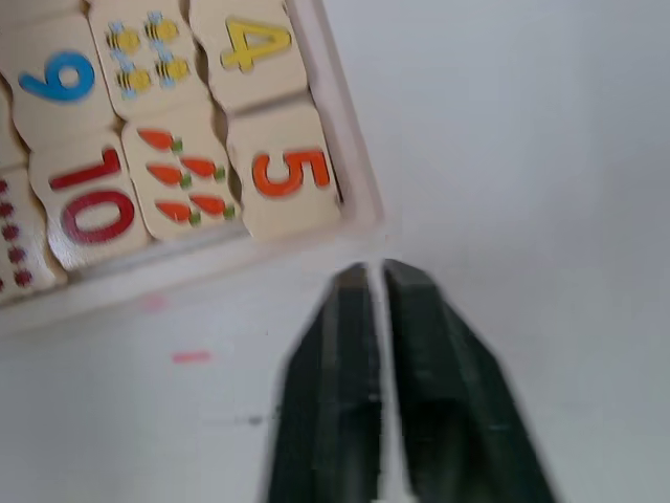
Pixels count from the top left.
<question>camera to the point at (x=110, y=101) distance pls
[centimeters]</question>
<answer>11.6</answer>
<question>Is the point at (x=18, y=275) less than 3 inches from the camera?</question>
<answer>No.</answer>
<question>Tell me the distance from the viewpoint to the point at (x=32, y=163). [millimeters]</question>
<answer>116</answer>
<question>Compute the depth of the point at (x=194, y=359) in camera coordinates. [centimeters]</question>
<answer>12.3</answer>
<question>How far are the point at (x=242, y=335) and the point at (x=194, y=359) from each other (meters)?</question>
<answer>0.016</answer>
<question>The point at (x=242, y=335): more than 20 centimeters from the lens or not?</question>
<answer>No.</answer>
